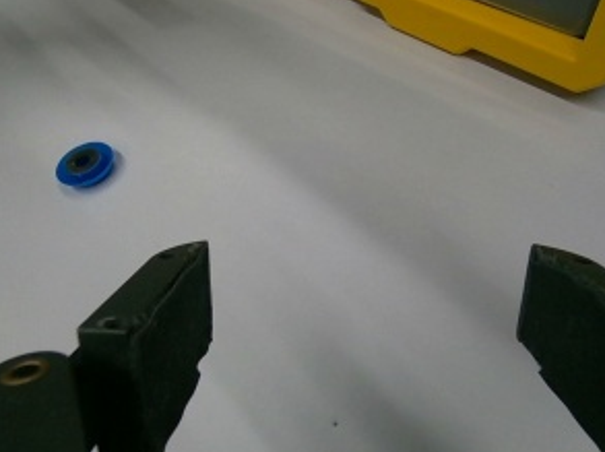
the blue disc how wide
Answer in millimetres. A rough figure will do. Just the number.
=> 27
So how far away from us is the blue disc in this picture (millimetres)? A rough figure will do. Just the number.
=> 227
